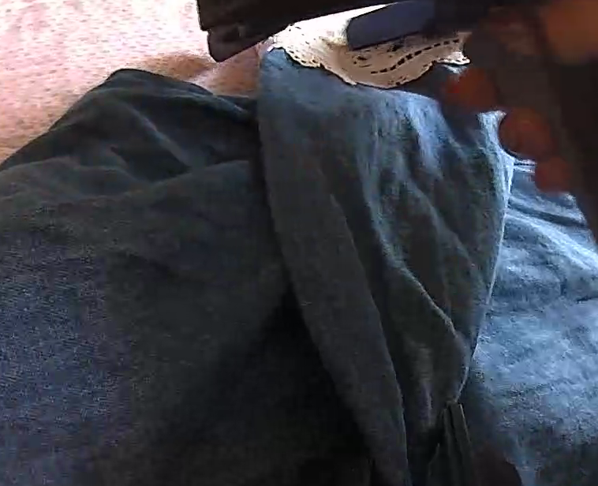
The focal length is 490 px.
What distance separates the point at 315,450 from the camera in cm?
10.1

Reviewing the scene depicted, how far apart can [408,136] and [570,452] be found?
0.116 m

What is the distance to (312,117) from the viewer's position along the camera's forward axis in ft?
0.468

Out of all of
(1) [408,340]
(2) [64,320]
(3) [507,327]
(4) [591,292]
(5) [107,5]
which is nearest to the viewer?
(2) [64,320]

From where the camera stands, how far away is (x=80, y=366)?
0.274ft

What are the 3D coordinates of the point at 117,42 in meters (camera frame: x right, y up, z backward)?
(-0.085, 0.090, -0.196)

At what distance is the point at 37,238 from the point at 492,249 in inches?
4.96

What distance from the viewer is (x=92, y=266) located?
0.092 meters

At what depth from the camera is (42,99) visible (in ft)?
0.536

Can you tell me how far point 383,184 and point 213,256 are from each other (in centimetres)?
5.7

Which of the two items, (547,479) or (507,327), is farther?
(507,327)

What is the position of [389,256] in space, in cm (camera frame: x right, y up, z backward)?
(2.3, -0.3, -12.4)

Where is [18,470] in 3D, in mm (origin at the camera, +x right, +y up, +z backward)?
(-54, -38, -72)

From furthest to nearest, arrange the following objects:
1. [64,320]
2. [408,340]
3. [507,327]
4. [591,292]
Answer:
[591,292], [507,327], [408,340], [64,320]

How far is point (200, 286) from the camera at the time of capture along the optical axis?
4.12 inches

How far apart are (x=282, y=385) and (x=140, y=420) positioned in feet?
0.112

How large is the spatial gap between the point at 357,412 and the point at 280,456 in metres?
0.020

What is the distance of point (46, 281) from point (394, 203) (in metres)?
0.095

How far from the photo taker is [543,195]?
7.59 inches

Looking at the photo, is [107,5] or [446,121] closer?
[446,121]

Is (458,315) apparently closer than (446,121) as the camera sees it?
Yes

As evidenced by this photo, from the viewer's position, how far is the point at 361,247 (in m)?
0.124

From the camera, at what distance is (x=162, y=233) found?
105 mm
